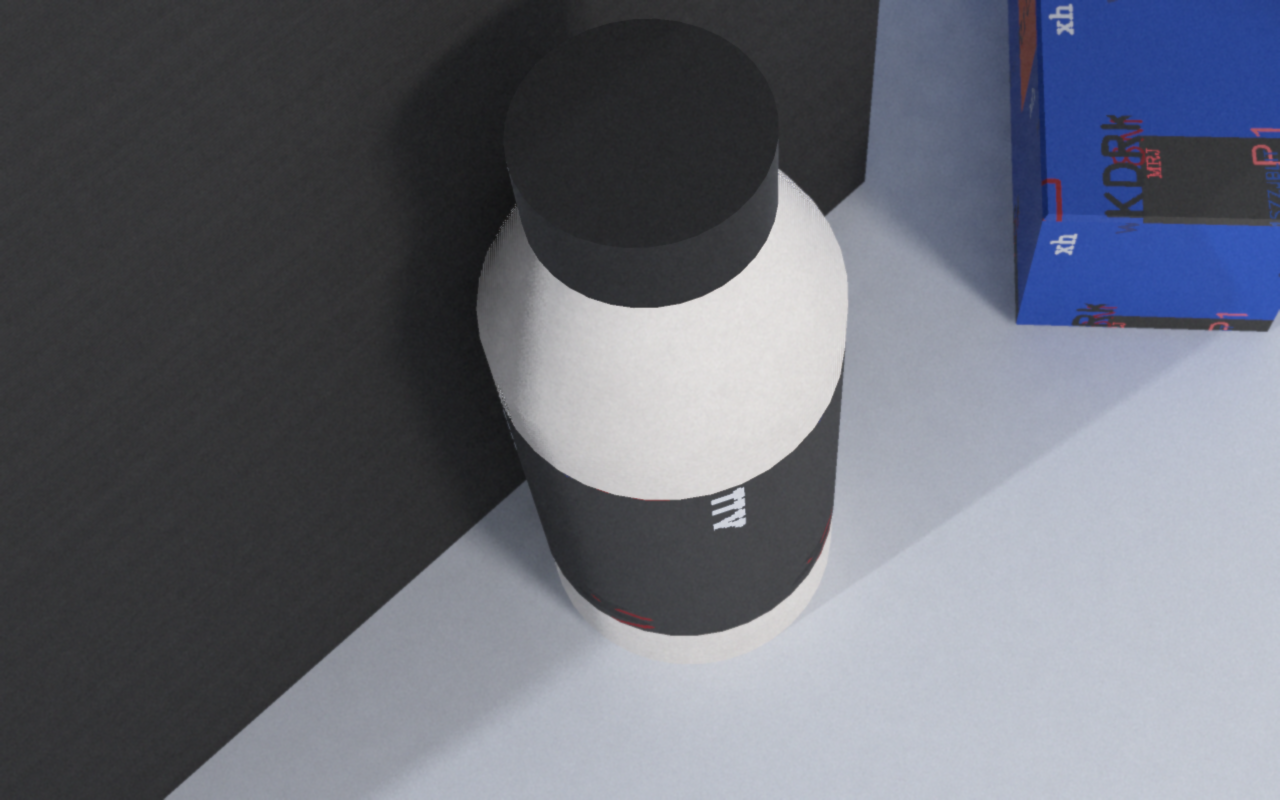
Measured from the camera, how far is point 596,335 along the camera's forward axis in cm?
19.7

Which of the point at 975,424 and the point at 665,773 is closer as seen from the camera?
the point at 665,773

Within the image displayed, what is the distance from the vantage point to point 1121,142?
0.276m

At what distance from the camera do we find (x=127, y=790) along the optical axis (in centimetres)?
26.5

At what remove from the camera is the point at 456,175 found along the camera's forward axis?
0.712 ft

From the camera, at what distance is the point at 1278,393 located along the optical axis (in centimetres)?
29.4

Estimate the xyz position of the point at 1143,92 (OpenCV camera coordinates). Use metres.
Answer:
(0.082, -0.050, 0.280)

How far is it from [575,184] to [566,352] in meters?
0.025

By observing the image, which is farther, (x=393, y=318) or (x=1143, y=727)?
(x=1143, y=727)

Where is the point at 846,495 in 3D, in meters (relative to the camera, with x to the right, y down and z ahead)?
(0.035, 0.016, 0.291)

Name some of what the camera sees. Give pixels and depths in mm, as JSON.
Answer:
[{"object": "bottle", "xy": [667, 340], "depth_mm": 195}]

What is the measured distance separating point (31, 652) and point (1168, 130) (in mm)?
189

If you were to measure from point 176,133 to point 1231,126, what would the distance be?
176mm

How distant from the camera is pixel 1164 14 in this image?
0.939ft

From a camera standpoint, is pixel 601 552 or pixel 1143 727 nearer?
pixel 601 552

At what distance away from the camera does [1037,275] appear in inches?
11.28

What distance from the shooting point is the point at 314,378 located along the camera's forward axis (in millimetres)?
225

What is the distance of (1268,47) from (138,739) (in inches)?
8.31
